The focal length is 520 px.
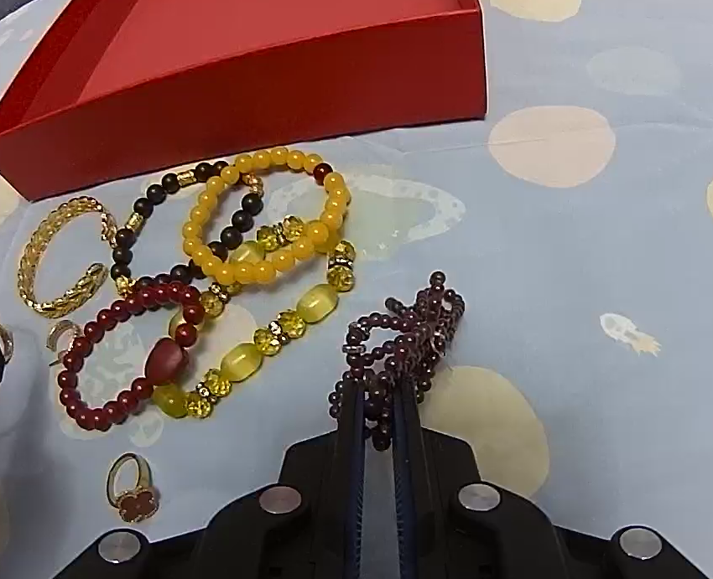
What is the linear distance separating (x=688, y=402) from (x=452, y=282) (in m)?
0.084

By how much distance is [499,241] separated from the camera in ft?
0.550

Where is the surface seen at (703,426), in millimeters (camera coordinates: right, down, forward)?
(100, 41, 123)

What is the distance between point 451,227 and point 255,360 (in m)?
0.079

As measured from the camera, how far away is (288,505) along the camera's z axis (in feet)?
0.254

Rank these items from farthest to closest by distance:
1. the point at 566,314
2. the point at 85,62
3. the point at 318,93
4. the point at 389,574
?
the point at 85,62 → the point at 318,93 → the point at 566,314 → the point at 389,574

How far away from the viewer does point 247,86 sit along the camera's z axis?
18.2cm

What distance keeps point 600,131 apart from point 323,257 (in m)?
0.117

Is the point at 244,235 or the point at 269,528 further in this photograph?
the point at 244,235

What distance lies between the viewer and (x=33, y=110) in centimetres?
24.3

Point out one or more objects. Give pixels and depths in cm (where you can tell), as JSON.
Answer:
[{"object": "open red box", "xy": [243, 102], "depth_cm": 18.9}, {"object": "red-stone ring", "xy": [134, 492]}, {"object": "purple bead bracelet", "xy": [411, 337]}]

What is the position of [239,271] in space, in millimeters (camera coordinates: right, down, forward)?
(-39, -6, 170)

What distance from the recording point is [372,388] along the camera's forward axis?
0.422ft

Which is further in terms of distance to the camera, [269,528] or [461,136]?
[461,136]

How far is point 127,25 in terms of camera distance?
0.318 meters

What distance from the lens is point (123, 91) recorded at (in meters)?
0.181

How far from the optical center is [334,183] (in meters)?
0.188

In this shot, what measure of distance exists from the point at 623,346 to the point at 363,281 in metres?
0.086
